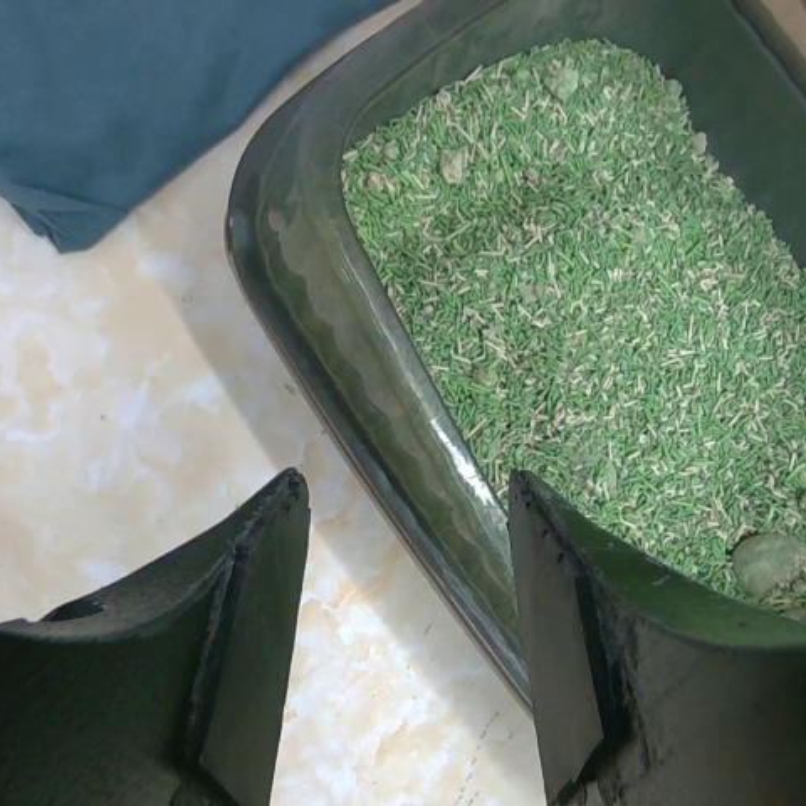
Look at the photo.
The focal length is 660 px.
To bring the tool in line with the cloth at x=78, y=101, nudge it left.
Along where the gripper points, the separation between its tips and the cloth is 180 mm.
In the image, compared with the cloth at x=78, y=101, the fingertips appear lower.
